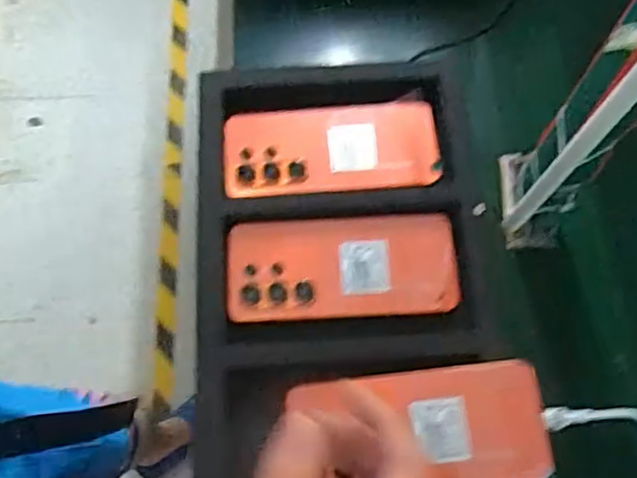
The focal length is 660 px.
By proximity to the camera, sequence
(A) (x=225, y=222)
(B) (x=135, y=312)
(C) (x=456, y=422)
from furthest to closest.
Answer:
1. (B) (x=135, y=312)
2. (A) (x=225, y=222)
3. (C) (x=456, y=422)

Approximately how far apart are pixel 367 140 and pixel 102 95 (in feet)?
4.573

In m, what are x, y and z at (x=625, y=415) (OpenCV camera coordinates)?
(0.204, 0.117, 0.441)

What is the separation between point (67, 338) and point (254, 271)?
109.3cm

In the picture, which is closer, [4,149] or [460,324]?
[460,324]

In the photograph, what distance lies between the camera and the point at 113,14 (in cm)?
189.0

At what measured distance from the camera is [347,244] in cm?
51.1

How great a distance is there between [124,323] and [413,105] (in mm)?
1113

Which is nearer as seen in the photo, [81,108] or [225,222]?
[225,222]

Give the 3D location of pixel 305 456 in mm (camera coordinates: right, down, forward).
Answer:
(-6, 92, 280)

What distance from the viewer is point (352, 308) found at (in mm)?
495

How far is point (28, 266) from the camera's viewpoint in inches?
60.67

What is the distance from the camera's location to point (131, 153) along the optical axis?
1.694 metres

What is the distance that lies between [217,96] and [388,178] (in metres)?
0.164

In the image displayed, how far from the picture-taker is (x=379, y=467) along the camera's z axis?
0.920 feet

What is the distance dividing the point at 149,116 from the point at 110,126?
0.340 feet

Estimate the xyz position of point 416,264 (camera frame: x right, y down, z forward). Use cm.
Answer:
(7.5, 1.9, 50.5)

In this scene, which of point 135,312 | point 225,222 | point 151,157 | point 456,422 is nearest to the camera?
point 456,422

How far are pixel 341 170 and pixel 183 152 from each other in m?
1.247

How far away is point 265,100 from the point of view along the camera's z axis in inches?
22.17

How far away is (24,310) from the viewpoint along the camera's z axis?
147.7 cm

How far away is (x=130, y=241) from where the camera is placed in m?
1.594

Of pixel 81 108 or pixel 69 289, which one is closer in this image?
pixel 69 289
